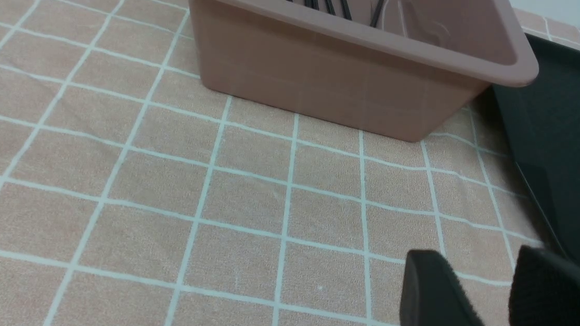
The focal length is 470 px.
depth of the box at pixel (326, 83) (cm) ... 28
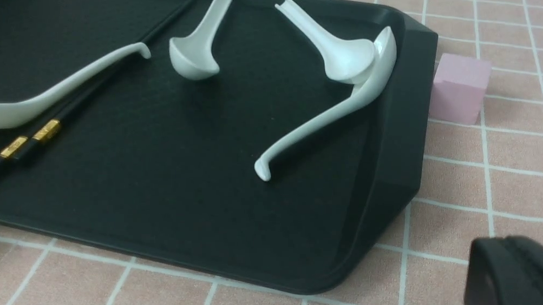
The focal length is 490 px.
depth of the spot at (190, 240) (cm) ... 29
